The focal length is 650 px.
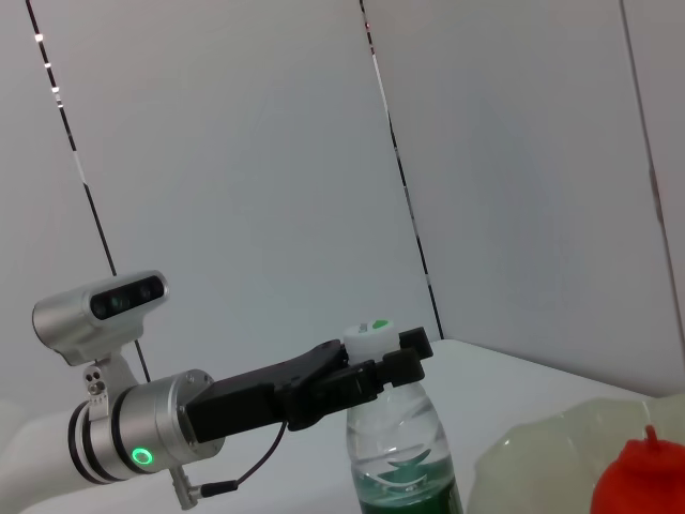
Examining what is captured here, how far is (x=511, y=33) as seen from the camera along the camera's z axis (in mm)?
650

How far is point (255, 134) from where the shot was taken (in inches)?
32.66

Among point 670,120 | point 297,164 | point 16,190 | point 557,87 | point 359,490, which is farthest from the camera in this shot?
point 297,164

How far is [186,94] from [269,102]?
102mm

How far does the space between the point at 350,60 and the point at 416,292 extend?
0.33m

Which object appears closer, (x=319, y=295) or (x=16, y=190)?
(x=16, y=190)

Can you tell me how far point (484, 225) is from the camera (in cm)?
78.0

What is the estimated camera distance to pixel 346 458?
64.2 cm

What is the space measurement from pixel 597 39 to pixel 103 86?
0.54m

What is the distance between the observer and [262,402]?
37.5 cm

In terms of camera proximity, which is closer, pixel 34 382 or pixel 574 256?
pixel 574 256

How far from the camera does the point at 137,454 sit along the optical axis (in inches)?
15.18

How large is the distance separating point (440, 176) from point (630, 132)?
29.7 centimetres

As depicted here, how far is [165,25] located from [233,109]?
0.407 ft

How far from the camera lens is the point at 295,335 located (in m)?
0.87

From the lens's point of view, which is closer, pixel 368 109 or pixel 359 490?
pixel 359 490

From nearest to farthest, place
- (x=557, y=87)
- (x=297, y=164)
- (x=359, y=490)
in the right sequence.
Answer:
(x=359, y=490) → (x=557, y=87) → (x=297, y=164)

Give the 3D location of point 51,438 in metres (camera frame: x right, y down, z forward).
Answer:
(-0.181, 0.109, 0.397)

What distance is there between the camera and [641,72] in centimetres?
53.3

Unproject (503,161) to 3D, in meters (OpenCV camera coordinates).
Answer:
(0.169, -0.107, 0.714)

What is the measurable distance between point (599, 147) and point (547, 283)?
17.4 cm

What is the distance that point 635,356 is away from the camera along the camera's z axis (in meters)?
0.63

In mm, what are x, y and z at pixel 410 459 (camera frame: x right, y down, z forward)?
(34, 113, 364)
